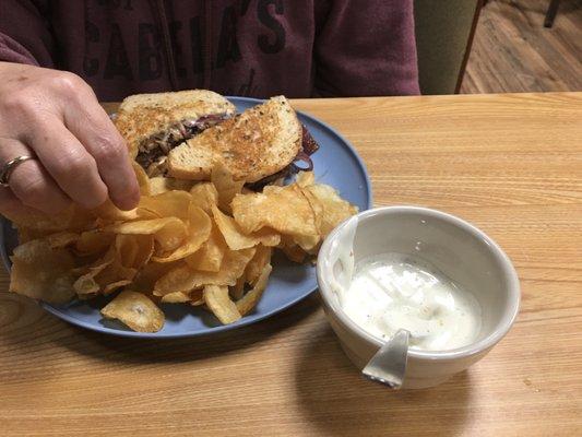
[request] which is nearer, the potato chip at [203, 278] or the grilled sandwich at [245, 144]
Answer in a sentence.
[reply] Of the grilled sandwich at [245, 144] and the potato chip at [203, 278], the one nearer the lens is the potato chip.
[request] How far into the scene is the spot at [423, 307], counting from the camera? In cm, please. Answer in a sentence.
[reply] The distance from the camera to the spot at [423, 307] is 50.7 cm.
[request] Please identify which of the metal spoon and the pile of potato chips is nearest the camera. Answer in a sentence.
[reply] Weighing the metal spoon against the pile of potato chips for camera distance, the nearer is the metal spoon.
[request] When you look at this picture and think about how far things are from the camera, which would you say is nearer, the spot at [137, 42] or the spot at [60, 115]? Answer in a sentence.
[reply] The nearer to the camera, of the spot at [137, 42] and the spot at [60, 115], is the spot at [60, 115].
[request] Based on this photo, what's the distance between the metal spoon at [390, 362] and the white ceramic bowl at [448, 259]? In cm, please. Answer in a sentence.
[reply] The Euclidean distance from the metal spoon at [390, 362] to the white ceramic bowl at [448, 259] measures 9.5 cm.
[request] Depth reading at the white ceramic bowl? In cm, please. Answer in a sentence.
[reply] Looking through the camera, the white ceramic bowl is about 52.9 cm away.
